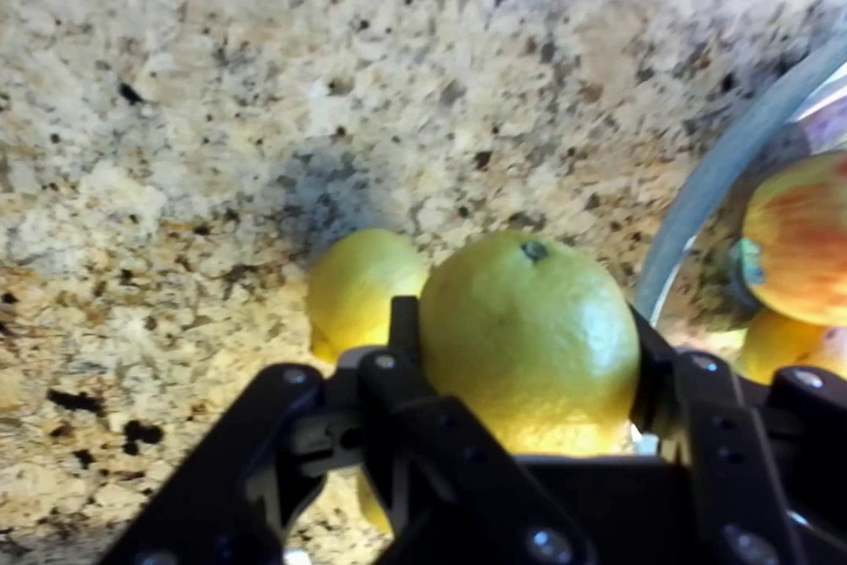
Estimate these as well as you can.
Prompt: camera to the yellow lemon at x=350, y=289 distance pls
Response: 25.6 centimeters.

